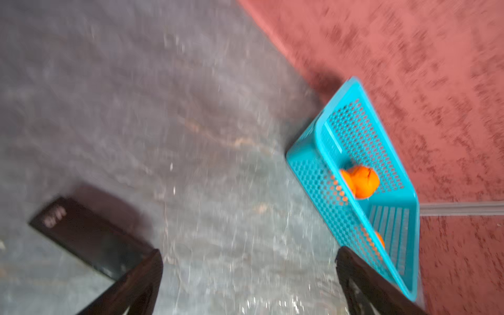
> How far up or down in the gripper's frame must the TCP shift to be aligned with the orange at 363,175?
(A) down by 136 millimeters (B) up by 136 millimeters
A
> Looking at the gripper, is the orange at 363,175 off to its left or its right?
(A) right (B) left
A
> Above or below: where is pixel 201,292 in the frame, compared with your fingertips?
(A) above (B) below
B
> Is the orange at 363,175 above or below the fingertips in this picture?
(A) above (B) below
A
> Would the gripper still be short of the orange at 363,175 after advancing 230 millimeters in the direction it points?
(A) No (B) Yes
B
